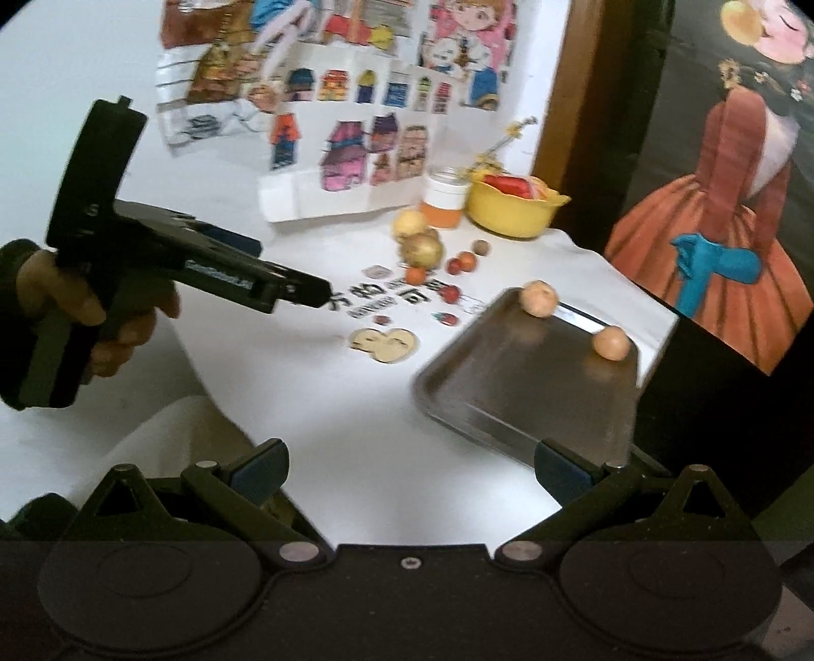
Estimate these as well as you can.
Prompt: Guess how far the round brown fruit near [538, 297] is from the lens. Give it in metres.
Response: Its depth is about 0.467 metres.

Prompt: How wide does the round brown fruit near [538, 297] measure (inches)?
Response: Maybe 1.9 inches.

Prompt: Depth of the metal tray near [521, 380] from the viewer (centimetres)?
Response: 38.6 centimetres, roughly.

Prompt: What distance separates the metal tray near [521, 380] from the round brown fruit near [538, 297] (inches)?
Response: The distance is about 5.4 inches.

